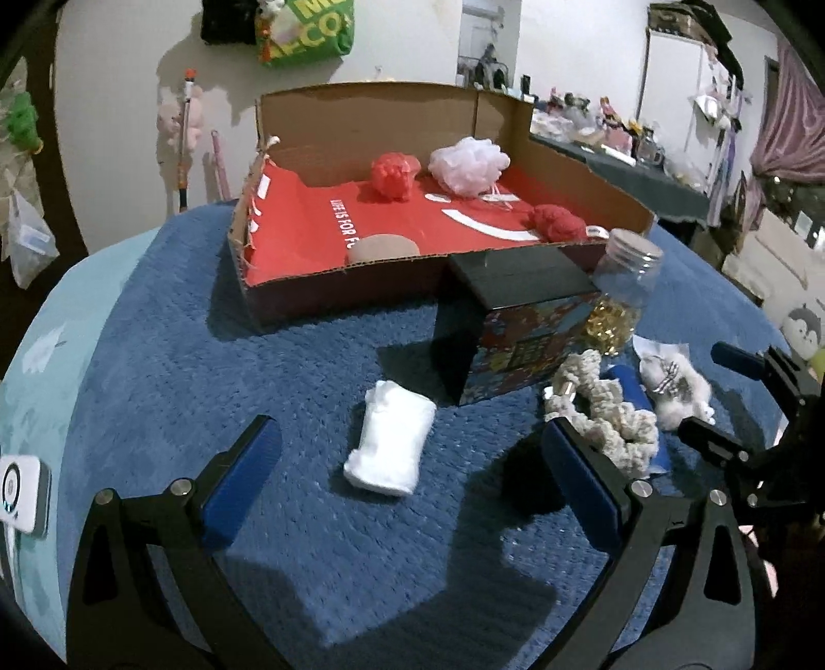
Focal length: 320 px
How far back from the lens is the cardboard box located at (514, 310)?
roughly 11.7 cm
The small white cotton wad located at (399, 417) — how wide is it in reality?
roughly 2.6 cm
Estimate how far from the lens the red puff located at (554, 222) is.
roughly 27.8 cm
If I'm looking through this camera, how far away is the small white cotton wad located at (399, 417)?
roughly 12.7 cm
